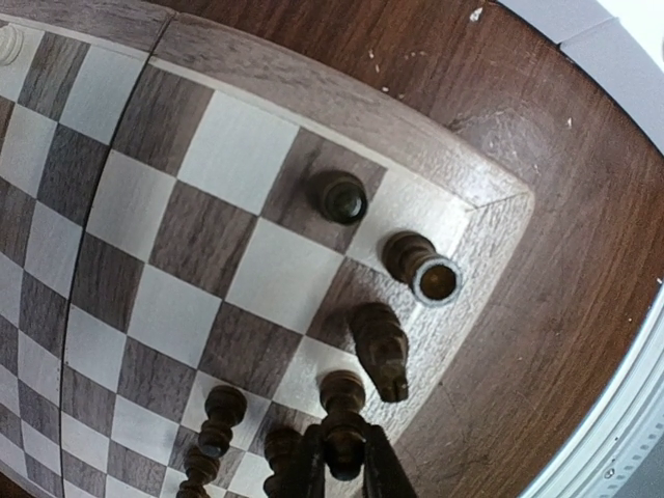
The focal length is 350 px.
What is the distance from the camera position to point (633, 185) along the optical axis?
5.43 inches

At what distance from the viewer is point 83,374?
114 mm

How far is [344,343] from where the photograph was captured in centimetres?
11.8

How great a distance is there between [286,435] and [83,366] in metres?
0.089

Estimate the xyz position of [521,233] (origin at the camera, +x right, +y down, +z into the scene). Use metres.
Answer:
(0.064, -0.009, 0.113)

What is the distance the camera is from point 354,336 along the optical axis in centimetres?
11.1

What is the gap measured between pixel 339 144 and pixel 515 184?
62 mm

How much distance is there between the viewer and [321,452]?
0.076m

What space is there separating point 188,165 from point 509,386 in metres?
0.174

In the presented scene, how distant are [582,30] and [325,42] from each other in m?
0.108

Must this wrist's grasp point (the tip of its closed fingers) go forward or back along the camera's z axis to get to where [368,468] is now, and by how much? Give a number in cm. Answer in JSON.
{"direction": "back", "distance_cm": 2.3}

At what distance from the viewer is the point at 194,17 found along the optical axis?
0.293ft

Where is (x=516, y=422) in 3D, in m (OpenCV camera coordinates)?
(0.097, 0.091, 0.164)

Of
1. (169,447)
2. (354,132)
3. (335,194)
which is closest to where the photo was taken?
(335,194)

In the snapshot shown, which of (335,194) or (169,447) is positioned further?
(169,447)

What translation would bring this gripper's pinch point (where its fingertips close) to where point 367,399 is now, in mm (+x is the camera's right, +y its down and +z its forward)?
(9, 0, 31)

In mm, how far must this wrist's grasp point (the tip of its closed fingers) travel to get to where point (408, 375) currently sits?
39

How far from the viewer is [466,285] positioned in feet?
0.383

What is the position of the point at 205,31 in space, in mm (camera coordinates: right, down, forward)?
(-43, -73, 90)

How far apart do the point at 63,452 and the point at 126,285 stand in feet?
0.383

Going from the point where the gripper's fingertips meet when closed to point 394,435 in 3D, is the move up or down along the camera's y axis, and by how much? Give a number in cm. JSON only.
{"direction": "down", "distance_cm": 1.9}

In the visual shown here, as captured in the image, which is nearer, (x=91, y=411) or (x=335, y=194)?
(x=335, y=194)

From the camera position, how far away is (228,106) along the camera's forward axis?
0.097m

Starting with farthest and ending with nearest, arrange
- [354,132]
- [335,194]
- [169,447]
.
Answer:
1. [169,447]
2. [354,132]
3. [335,194]

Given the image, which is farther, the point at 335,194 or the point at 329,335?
the point at 329,335

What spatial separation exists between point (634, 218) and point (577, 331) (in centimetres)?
7.0

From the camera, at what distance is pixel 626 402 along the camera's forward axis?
17.1cm
